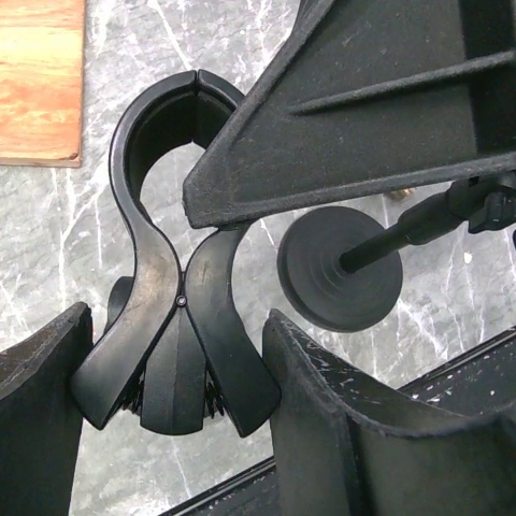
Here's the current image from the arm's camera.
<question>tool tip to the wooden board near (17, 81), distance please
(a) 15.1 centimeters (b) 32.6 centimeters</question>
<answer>b</answer>
